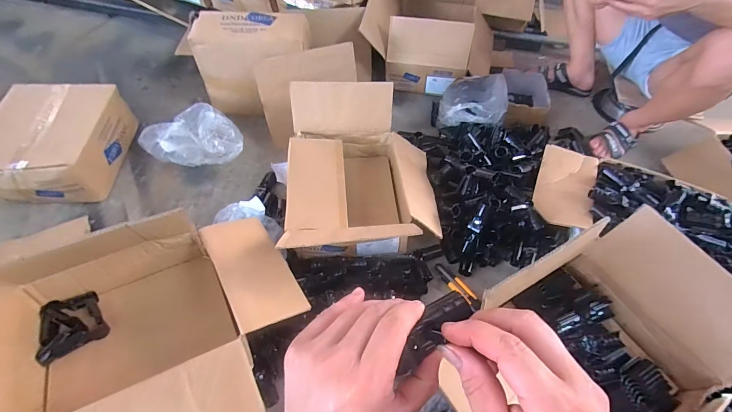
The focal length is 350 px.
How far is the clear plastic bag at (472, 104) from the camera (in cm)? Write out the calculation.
Edges: (439, 102), (508, 101)
Physical span across the view ≈ 22.0 cm
Span in pixels = √((508 − 439)² + (102 − 101)²) = 69 px
Distance from the camera = focal length × physical span ÷ span in pixels = 350 × 22.0 ÷ 69 = 111.6 cm
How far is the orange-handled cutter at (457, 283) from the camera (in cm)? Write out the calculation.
Edges: (434, 265), (479, 305)
Physical span across the view ≈ 14.2 cm
Span in pixels = √((479 − 434)² + (305 − 265)²) = 60 px
Distance from the camera = focal length × physical span ÷ span in pixels = 350 × 14.2 ÷ 60 = 82.8 cm
